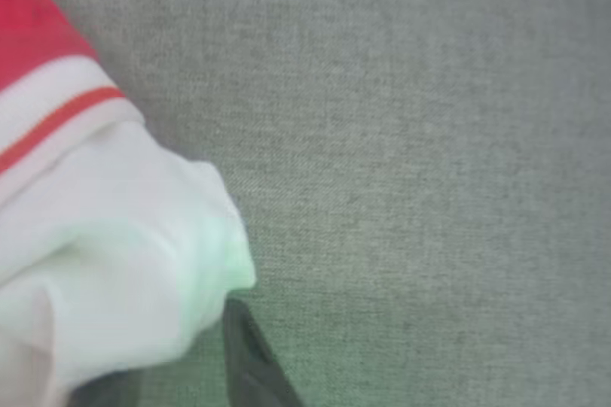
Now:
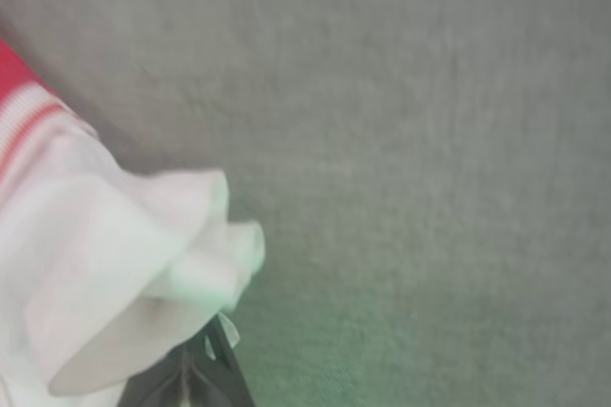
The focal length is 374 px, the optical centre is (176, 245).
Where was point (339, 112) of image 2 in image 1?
[98, 2]
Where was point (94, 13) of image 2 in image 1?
out of view
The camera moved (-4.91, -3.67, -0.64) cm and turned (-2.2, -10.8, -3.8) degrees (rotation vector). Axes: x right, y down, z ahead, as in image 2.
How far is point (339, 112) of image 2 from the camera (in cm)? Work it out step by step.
Match in image 1: (98, 2)
Lens distortion: small
Without the rotation = (98, 2) rotated by (2.2, 10.8, 3.8) degrees = (185, -17)
Disparity in x = 185 - 339 = -154 px
Pixels from centre = 185 - 176 = 9 px
Depth = (focal length · move right - pixels from centre · move ahead) / disparity = (374 · (-4.91) - 9 · (-0.64)) / (-154) = (-1836.34 - (-5.76)) / (-154) = -1830.58 / (-154) = 11.9 cm
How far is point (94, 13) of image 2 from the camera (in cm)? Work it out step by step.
Match in image 1: out of view, so can't triangulate
Estimated depth ≈ 13.4 cm
